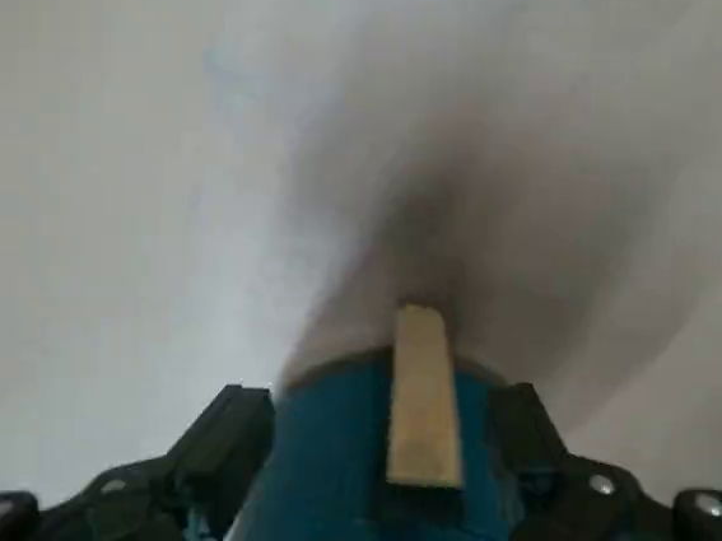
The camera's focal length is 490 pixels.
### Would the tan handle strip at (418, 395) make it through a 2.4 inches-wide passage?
Yes.

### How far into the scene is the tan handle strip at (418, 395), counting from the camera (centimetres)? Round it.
About 27 centimetres.

